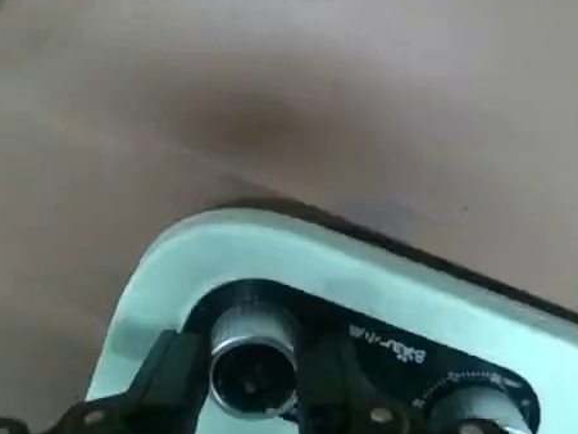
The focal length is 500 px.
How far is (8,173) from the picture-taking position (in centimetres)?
21.2

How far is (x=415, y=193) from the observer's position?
0.704ft

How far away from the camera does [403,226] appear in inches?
8.64

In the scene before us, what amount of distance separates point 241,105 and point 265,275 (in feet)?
0.247

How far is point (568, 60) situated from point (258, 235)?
145 millimetres

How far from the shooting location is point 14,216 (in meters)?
0.218

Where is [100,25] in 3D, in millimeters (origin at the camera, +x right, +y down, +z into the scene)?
(-75, -76, 193)

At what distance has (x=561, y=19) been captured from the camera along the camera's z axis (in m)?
0.192

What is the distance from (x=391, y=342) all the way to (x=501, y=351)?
0.129 feet

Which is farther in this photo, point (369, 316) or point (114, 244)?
point (114, 244)

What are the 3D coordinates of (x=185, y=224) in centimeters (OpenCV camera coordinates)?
(-3.6, 0.2, 17.1)

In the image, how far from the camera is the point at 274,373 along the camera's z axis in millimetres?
158

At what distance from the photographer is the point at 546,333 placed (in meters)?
0.176

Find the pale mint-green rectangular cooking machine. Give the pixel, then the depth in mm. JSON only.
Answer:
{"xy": [386, 271], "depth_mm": 168}

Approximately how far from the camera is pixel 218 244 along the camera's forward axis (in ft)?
0.540

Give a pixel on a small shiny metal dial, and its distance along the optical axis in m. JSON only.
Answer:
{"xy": [254, 358], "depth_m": 0.157}

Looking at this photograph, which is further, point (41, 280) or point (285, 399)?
point (41, 280)

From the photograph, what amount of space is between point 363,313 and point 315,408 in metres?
0.062

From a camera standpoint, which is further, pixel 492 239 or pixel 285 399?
pixel 492 239
